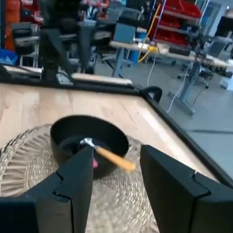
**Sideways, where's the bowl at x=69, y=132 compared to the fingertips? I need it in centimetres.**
left: 7.2cm

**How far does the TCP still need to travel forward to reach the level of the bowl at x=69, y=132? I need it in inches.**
approx. 13.4in

